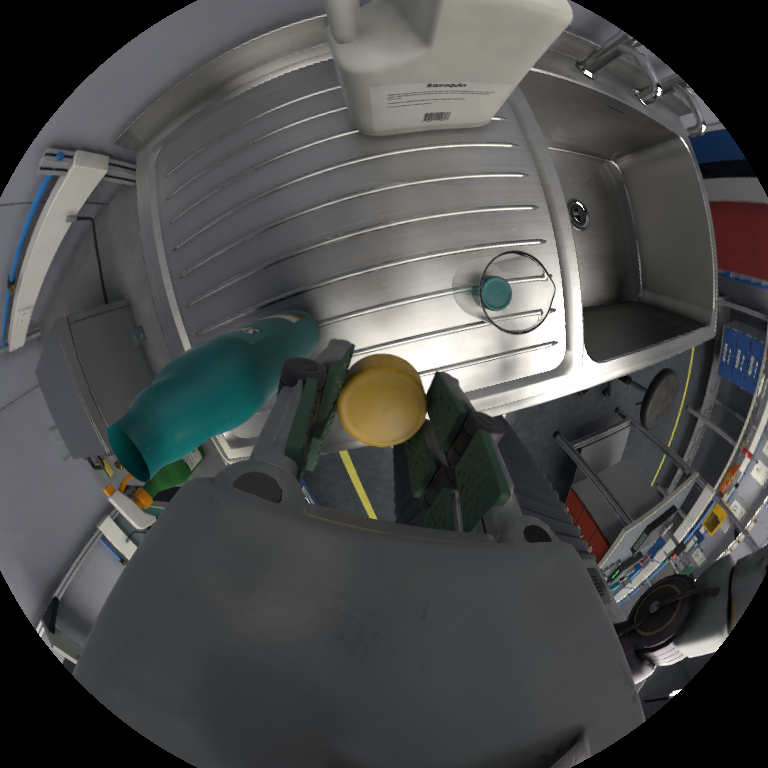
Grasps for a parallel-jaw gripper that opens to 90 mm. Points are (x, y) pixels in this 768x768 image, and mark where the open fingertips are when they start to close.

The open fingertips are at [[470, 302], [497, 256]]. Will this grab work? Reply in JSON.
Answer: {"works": false, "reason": "too_narrow"}

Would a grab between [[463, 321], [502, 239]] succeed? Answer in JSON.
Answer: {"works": true}

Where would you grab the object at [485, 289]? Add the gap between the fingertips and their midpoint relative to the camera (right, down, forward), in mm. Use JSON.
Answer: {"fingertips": [[478, 326], [483, 249]], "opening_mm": 90, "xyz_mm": [110, -108, 262]}

